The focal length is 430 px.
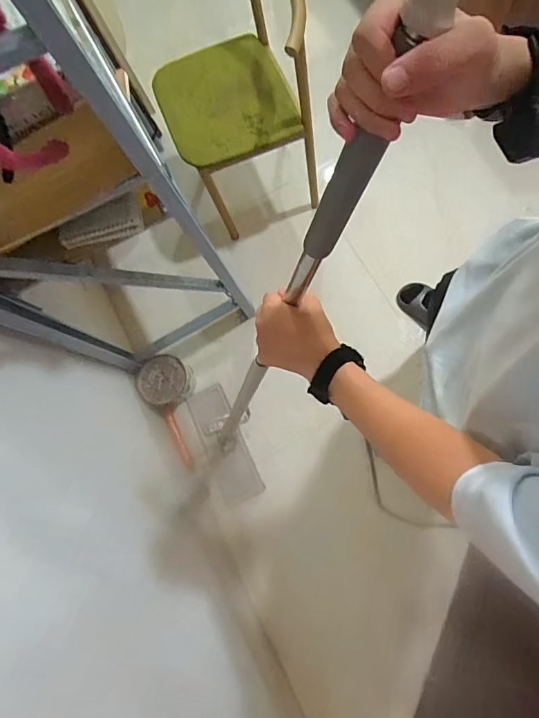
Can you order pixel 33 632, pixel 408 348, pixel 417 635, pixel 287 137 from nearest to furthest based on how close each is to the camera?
pixel 33 632 < pixel 287 137 < pixel 417 635 < pixel 408 348

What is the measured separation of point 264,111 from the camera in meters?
1.10

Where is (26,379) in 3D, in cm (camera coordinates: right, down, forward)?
(-42.7, 2.6, 88.6)

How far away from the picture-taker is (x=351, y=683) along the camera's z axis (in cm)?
120.4

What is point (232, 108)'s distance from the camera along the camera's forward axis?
113.3 centimetres

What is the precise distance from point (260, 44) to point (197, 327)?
2.844 feet

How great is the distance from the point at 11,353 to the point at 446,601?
1258 mm

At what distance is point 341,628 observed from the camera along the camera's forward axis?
124.8 centimetres

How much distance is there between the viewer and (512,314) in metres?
0.38

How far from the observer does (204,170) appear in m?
1.16

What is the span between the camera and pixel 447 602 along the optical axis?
1.23 m

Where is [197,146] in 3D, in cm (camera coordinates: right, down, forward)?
(-17.1, -57.1, 112.1)

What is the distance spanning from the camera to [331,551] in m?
1.30

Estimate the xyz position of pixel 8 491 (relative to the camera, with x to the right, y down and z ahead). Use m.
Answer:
(-0.362, 0.183, 0.722)

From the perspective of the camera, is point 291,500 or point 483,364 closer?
point 483,364

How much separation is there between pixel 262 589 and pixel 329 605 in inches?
7.81

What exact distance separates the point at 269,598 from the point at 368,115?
4.206 feet

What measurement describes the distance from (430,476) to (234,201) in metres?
1.46

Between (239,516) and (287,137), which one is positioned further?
(239,516)

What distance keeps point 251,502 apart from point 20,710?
2.439ft

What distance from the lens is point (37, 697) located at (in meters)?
0.61

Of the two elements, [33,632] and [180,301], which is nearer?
[33,632]

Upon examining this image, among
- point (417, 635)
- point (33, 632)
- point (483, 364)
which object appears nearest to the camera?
point (483, 364)
